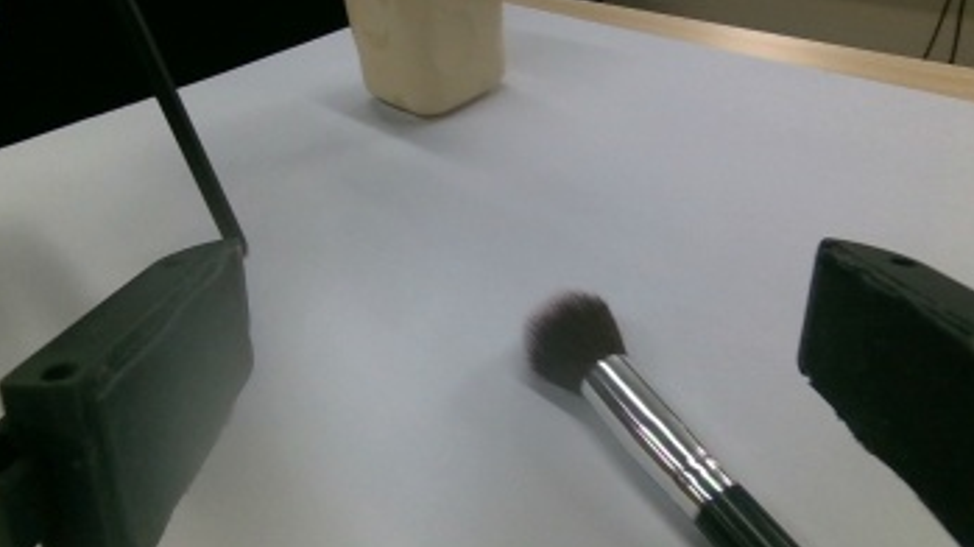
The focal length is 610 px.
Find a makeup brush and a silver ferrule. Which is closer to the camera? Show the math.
Makeup brush: pixel (576, 341), depth ~ 20.2 cm
Silver ferrule: pixel (662, 445), depth ~ 17.3 cm
Comparison: 17.3 < 20.2
Answer: silver ferrule
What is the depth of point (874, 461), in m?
0.18
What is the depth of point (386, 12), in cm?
36.2
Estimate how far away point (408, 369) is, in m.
0.23
